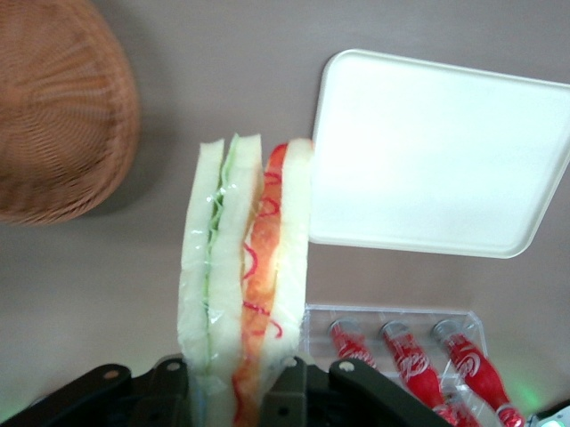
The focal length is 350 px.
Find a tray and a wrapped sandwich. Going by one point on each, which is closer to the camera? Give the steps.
Tray: pixel (446, 150), depth ≈ 48.9 cm
Wrapped sandwich: pixel (246, 266), depth ≈ 11.4 cm
Comparison: 11.4 < 48.9
Closer to the camera: wrapped sandwich
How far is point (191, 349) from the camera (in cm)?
10.8
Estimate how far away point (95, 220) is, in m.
0.490
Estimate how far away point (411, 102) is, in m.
0.459
